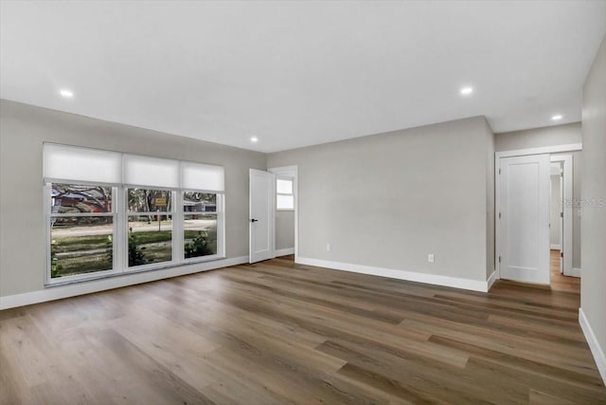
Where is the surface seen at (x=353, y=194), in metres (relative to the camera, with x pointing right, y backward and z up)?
(0.98, -5.50, 0.15)

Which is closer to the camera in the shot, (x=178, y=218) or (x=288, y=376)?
(x=288, y=376)

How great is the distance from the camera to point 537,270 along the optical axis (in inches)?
181

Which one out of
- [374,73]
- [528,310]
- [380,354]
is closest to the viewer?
[380,354]

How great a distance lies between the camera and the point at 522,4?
188 cm

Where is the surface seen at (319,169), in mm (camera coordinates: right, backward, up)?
(349, -6020, 698)

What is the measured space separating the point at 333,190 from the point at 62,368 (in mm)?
4617

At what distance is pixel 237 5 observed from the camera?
6.22 feet

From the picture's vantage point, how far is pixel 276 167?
22.3ft

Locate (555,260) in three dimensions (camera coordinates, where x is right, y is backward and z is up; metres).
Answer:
(5.69, -6.44, -1.30)

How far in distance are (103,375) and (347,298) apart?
273 cm

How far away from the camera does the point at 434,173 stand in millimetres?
4617

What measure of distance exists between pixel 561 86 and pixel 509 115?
92 cm

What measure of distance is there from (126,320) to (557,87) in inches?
213

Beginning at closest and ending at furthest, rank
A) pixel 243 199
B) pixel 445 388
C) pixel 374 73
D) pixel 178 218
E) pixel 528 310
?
pixel 445 388 → pixel 374 73 → pixel 528 310 → pixel 178 218 → pixel 243 199

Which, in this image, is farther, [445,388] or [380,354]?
[380,354]

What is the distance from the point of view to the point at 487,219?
420cm

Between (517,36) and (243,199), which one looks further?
(243,199)

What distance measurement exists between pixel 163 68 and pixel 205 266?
395 centimetres

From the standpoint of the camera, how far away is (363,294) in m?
4.06

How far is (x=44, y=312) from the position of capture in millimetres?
3434

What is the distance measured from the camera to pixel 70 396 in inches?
74.6

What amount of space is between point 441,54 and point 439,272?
10.8ft
